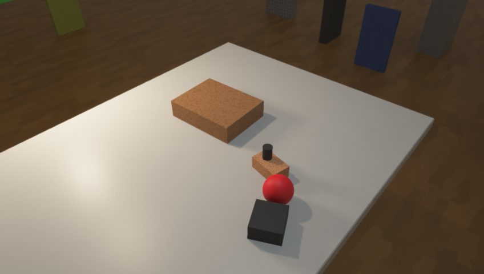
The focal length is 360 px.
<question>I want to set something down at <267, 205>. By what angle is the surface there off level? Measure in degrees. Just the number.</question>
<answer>0</answer>
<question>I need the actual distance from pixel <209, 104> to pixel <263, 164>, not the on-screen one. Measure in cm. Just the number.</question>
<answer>21.7</answer>
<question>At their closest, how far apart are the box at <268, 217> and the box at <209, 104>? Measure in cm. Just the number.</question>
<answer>19.3</answer>
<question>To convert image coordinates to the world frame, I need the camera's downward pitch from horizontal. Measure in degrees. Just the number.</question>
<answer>39</answer>
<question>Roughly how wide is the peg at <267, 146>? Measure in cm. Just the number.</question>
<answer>2.0</answer>
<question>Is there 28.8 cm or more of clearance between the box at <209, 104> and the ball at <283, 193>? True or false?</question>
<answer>False</answer>
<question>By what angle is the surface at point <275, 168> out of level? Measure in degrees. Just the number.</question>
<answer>0</answer>
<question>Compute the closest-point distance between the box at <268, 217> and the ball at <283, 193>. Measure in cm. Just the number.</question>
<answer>0.5</answer>
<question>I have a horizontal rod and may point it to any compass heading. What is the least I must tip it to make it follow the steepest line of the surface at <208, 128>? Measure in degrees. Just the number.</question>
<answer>90</answer>
